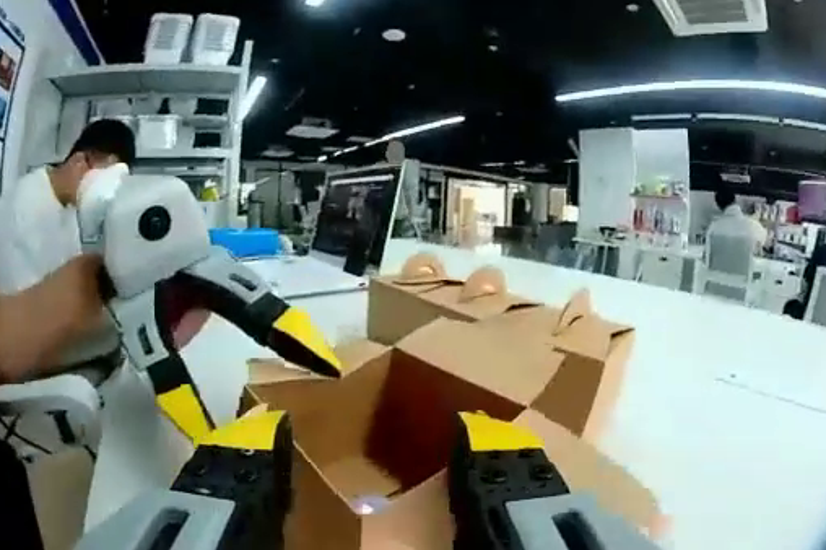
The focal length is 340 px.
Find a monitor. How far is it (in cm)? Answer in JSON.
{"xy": [360, 197], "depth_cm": 80.4}
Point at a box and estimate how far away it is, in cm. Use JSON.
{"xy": [374, 428], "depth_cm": 20.7}
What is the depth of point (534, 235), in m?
4.659
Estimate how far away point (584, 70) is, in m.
2.754
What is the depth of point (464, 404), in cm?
16.2
